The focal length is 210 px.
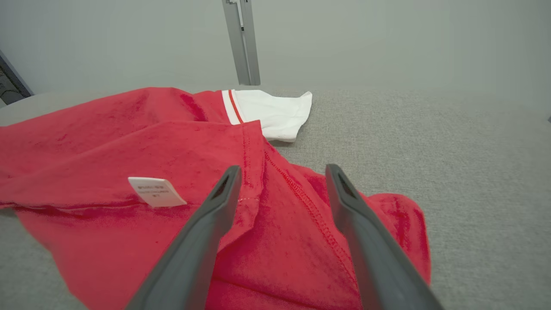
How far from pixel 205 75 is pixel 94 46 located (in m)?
0.411

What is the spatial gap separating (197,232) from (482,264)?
0.181 metres

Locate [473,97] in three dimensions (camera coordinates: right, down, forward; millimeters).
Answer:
(301, -87, 314)

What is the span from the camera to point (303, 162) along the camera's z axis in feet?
0.702

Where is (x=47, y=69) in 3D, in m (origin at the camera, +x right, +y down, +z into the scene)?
(-0.922, -0.344, 0.816)

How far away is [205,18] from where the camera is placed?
612 millimetres

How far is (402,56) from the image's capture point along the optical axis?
23.16 inches

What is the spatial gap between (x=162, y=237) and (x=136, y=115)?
156 mm

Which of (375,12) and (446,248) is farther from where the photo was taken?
(375,12)

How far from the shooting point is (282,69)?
67.1 cm

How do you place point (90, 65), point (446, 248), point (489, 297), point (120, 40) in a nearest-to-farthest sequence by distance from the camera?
point (489, 297), point (446, 248), point (120, 40), point (90, 65)

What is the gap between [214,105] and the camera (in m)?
0.260

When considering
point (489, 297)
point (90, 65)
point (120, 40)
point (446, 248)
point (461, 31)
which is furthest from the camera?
point (90, 65)

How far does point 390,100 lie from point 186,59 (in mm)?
652

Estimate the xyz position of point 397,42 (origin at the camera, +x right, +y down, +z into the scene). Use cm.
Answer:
(33.2, -30.2, 56.9)

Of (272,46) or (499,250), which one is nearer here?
(499,250)

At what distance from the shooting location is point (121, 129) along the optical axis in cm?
22.8

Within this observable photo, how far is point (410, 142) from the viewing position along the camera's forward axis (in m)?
0.230

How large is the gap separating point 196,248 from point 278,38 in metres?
0.659

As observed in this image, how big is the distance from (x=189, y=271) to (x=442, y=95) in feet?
1.320

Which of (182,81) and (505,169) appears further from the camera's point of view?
(182,81)

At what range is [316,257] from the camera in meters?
0.130

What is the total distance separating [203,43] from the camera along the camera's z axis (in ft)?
2.162
